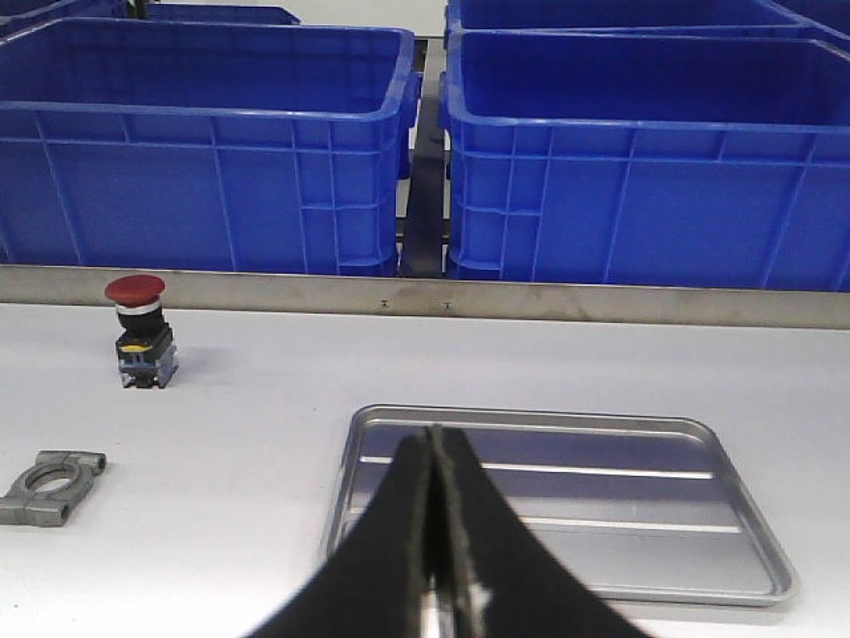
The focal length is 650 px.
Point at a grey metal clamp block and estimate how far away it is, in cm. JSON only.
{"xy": [45, 508], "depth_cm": 35.3}
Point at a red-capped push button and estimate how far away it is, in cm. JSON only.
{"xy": [134, 291], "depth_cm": 45.6}
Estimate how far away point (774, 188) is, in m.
0.53
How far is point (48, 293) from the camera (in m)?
0.60
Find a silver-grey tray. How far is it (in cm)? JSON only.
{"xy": [639, 501], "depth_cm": 38.1}
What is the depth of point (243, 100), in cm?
81.5
